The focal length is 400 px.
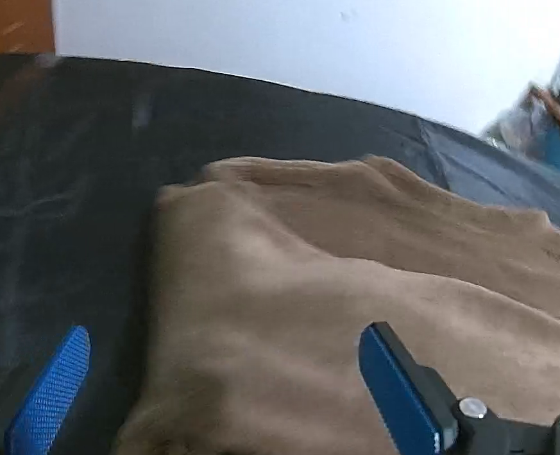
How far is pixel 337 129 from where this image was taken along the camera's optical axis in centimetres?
44.5

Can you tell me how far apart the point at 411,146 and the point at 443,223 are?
15.9 cm

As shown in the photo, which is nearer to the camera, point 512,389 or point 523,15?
point 512,389

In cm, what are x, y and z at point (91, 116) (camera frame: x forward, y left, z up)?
(37.4, 20.1, 12.1)

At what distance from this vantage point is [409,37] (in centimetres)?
147.1

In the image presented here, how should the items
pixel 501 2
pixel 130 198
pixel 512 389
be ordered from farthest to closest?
pixel 501 2 > pixel 130 198 > pixel 512 389

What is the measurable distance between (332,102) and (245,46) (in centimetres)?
122.7

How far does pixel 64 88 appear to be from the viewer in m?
0.40

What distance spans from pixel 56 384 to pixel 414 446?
89mm

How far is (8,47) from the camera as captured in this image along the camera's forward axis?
3.487ft

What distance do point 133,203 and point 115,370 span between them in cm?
14.5

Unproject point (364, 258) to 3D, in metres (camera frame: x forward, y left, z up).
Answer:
(0.296, -0.065, -0.024)

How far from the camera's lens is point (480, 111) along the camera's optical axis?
1.68m

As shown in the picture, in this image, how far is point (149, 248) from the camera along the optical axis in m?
0.27

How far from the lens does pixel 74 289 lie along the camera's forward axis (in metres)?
0.23

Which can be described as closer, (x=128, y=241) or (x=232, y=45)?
(x=128, y=241)

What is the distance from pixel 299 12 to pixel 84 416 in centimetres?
160.2

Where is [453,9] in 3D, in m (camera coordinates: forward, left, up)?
(1.354, -0.772, 0.897)

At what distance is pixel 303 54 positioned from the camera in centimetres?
155.6

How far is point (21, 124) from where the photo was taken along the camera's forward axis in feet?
1.11

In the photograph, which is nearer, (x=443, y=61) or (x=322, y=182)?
(x=322, y=182)

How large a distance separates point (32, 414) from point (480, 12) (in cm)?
185.6

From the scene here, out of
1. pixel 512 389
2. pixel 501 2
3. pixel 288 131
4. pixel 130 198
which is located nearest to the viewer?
pixel 512 389
